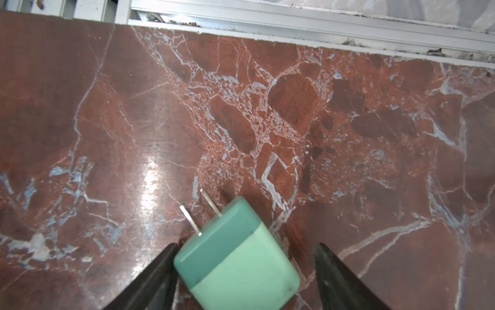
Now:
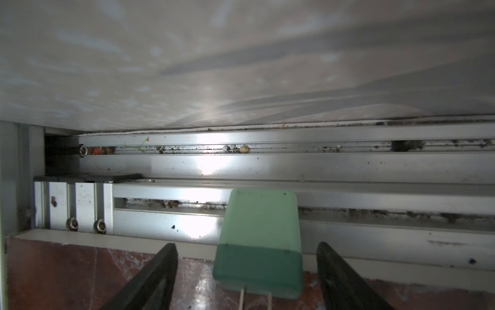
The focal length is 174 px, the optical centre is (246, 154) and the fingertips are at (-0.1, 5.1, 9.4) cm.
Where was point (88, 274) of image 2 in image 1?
[96, 50]
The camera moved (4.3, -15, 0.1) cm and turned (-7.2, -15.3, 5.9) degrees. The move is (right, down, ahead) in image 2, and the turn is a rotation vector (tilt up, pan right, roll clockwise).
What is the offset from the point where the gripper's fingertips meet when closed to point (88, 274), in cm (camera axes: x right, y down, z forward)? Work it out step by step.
Same point in image 1: (96, 50)
Lens distortion: small
Without the rotation = (96, 50) rotated by (7.2, 15.3, -5.9) degrees = (147, 53)
Parallax in y = 53 − 274 = -221 px
Pixels from centre = 53 − 154 = -101 px
Depth = (focal length × move down − pixels from centre × move ahead) / parallax = (174 × (-15) − (-101) × 0.1) / (-221) = (-2610 − (-10.1)) / (-221) = -2599.9 / (-221) = 11.8 cm
Right of the camera ≈ -10.8 cm
Down from the camera ≈ 7.6 cm
Offset = (right, down, depth) − fingertips = (-10.8, 7.6, 11.8) − (-0.1, 5.1, 9.4) = (-10.7, 2.5, 2.4) cm
If I closed now, would that point be between the fingertips? no
